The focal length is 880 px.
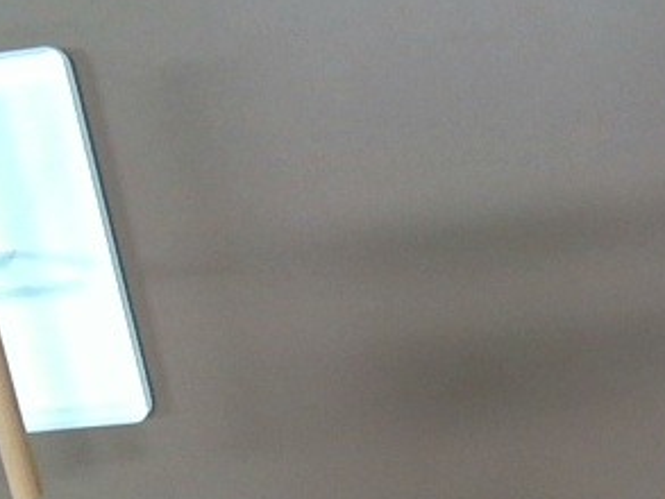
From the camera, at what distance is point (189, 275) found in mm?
570

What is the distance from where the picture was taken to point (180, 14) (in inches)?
20.85

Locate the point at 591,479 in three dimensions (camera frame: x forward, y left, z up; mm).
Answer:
(547, -166, -149)

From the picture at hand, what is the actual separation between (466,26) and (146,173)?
0.21 metres

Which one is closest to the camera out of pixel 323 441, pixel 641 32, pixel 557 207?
pixel 641 32

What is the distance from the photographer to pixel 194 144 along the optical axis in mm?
548

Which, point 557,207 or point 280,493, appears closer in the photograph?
point 557,207

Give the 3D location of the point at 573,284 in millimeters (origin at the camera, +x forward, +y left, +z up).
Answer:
(518, -145, -21)

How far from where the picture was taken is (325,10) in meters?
0.51

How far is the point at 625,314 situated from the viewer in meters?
0.52

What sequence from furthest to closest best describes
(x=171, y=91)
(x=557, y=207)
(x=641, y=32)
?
(x=171, y=91) → (x=557, y=207) → (x=641, y=32)

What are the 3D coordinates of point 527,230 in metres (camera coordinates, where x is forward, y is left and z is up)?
(0.516, -0.117, 0.012)

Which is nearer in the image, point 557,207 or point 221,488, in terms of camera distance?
point 557,207

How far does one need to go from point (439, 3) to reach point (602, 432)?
281 mm

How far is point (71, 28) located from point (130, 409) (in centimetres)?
24.0

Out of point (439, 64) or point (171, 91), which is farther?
point (171, 91)

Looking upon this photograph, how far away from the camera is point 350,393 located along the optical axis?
567 mm

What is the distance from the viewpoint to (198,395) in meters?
0.59

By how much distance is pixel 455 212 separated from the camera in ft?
1.72

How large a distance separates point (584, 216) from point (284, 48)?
200 millimetres

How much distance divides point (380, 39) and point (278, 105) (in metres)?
0.07

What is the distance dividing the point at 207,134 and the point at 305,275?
0.10 meters

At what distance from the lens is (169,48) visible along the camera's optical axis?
0.54 meters
